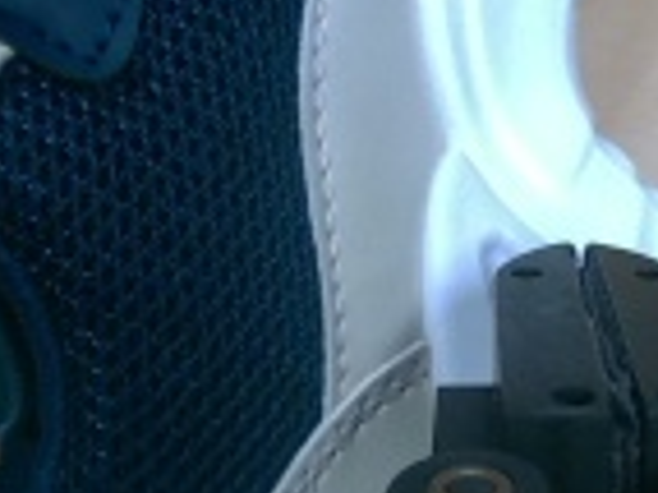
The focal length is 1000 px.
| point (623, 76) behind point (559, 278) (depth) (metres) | 0.076 |
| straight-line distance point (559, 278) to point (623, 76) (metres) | 0.090 |
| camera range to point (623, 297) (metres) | 0.110 |
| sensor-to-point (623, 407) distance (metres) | 0.088 |
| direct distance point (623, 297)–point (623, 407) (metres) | 0.025 |
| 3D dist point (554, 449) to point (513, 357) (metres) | 0.013 |
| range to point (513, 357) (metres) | 0.094 |
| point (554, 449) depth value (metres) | 0.083 |
